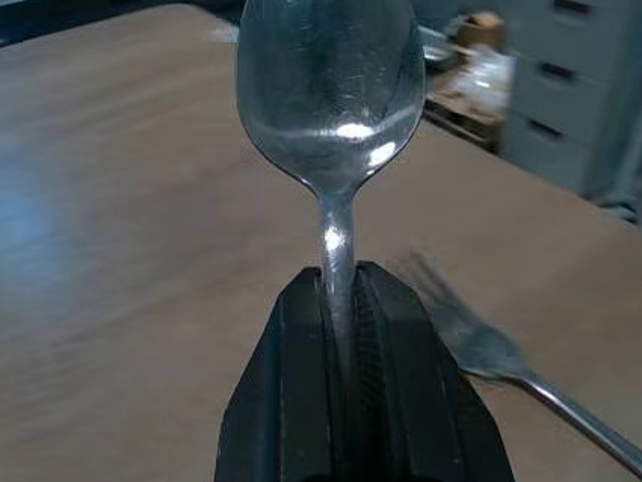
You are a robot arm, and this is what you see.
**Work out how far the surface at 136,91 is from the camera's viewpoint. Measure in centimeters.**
about 37.8 centimeters

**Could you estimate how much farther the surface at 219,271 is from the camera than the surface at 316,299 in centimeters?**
about 14.4 centimeters

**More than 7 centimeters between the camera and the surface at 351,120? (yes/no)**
yes

